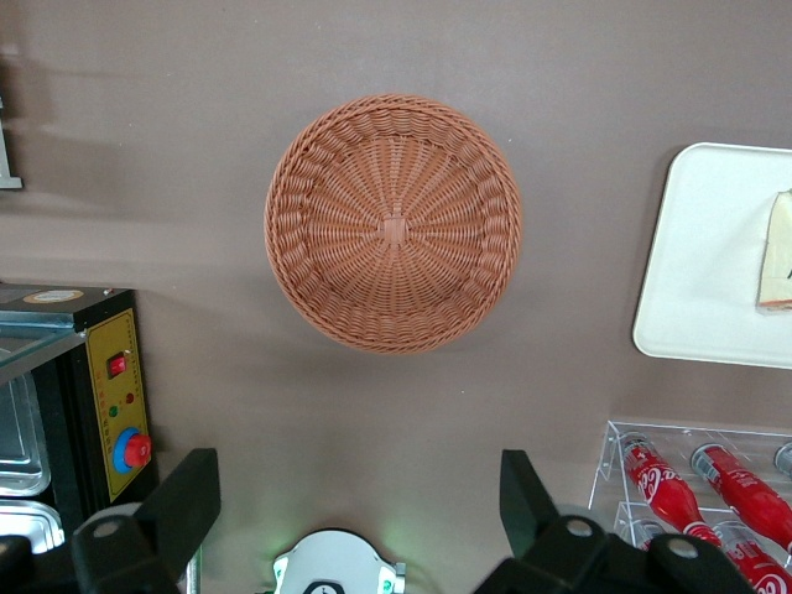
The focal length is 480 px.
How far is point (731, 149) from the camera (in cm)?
55.2
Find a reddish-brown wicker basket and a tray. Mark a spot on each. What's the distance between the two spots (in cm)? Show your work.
Reddish-brown wicker basket: at (391, 217), depth ≈ 58.2 cm
Tray: at (699, 314), depth ≈ 60.8 cm
Difference in the image plane ≈ 41.0 cm
Depth difference = 60.8 - 58.2 = 2.6 cm
Straight-line distance = √(difference in the image plane² + depth difference²) = √(41.0² + 2.6²) = 41.1 cm
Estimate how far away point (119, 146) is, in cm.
58.6
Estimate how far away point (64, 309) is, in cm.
52.9
